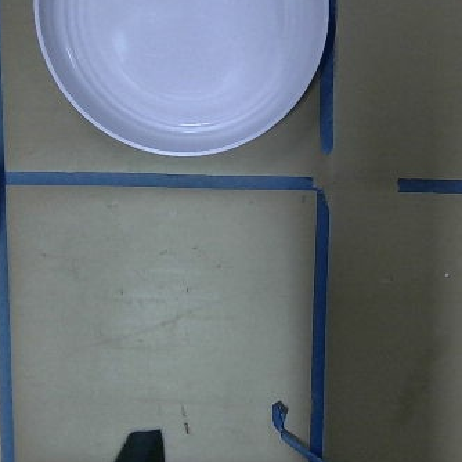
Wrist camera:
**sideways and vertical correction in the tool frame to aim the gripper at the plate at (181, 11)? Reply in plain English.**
Move 10.8 cm to the left and 16.4 cm up.

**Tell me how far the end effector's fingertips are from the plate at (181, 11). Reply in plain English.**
37.1 cm, roughly.

